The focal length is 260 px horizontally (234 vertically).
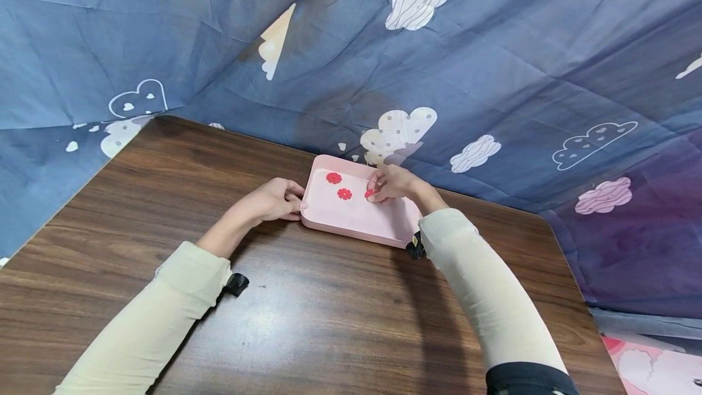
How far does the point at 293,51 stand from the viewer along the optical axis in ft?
1.422

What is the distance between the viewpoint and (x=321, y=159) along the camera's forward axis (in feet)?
1.888

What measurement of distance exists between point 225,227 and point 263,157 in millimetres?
278

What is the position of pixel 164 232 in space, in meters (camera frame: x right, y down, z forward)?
(-0.279, 0.062, 0.414)

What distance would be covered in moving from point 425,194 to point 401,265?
0.165 metres

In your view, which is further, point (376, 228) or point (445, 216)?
point (376, 228)

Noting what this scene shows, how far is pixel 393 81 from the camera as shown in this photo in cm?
46.9

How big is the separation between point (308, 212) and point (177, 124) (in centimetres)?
35.6

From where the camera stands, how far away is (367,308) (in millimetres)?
427

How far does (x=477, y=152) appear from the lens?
56.4cm

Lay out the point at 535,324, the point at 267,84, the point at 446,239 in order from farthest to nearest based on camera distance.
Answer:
the point at 267,84, the point at 446,239, the point at 535,324

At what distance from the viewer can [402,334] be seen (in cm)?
41.7

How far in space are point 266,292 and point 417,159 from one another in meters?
0.430

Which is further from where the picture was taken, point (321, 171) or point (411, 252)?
point (321, 171)

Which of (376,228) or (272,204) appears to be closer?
(272,204)

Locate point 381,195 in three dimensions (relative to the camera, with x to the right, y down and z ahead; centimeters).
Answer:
(8.3, -0.5, 53.1)

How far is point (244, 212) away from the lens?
348 millimetres

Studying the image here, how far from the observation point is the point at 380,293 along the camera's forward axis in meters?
0.447

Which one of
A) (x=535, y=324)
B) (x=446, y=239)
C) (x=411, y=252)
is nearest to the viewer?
(x=535, y=324)

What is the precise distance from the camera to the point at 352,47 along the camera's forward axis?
1.366 feet

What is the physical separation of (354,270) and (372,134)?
316mm

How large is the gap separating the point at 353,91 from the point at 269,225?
0.315m

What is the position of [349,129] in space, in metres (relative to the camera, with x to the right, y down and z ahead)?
(0.019, -0.164, 0.571)
